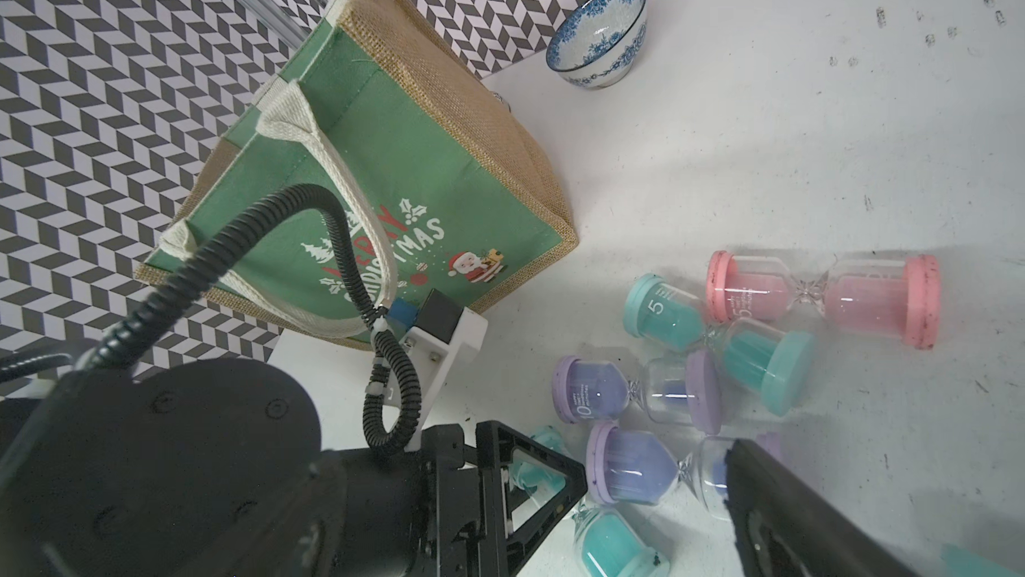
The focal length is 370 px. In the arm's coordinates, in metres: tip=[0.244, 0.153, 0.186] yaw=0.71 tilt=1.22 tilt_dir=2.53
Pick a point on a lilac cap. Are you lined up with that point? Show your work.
Lilac cap: pixel (706, 411)
Where the gripper would land if lowered vertically: (690, 530)
Gap right in the image ~ 0.029 m
Gap up in the image ~ 0.049 m
Image right, in the arm's axes = (cos(yaw), sin(yaw)) = (cos(0.71), sin(0.71)) = (0.758, 0.652)
Image up, in the arm's axes = (-sin(yaw), cos(yaw)) = (-0.652, 0.758)
Move = gap right * image right + gap up * image up = 0.029 * (0.758, 0.652) + 0.049 * (-0.652, 0.758) = (-0.010, 0.056) m
Goal = tip + move = (0.244, 0.153) + (-0.010, 0.056) = (0.234, 0.209) m
Length of the move = sqrt((-0.010)**2 + 0.056**2) = 0.057 m
Lined up (within 0.02 m)? 0.057 >= 0.02, so no
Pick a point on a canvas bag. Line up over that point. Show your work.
Canvas bag: pixel (375, 118)
Where the gripper would land if lowered vertically: (690, 530)
Gap right in the image ~ -0.093 m
Gap up in the image ~ 0.195 m
Image right, in the arm's axes = (cos(yaw), sin(yaw)) = (cos(0.71), sin(0.71)) = (0.758, 0.652)
Image up, in the arm's axes = (-sin(yaw), cos(yaw)) = (-0.652, 0.758)
Move = gap right * image right + gap up * image up = -0.093 * (0.758, 0.652) + 0.195 * (-0.652, 0.758) = (-0.198, 0.087) m
Goal = tip + move = (0.244, 0.153) + (-0.198, 0.087) = (0.046, 0.240) m
Length of the move = sqrt((-0.198)**2 + 0.087**2) = 0.216 m
Lined up to begin with (within 0.02 m)? 0.216 >= 0.02, so no
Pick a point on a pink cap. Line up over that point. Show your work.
Pink cap: pixel (921, 267)
Where the gripper would land if lowered vertically: (690, 530)
Gap right in the image ~ 0.142 m
Gap up in the image ~ 0.092 m
Image right, in the arm's axes = (cos(yaw), sin(yaw)) = (cos(0.71), sin(0.71)) = (0.758, 0.652)
Image up, in the arm's axes = (-sin(yaw), cos(yaw)) = (-0.652, 0.758)
Move = gap right * image right + gap up * image up = 0.142 * (0.758, 0.652) + 0.092 * (-0.652, 0.758) = (0.048, 0.162) m
Goal = tip + move = (0.244, 0.153) + (0.048, 0.162) = (0.292, 0.315) m
Length of the move = sqrt(0.048**2 + 0.162**2) = 0.169 m
Lined up to begin with (within 0.02 m)? 0.169 >= 0.02, so no
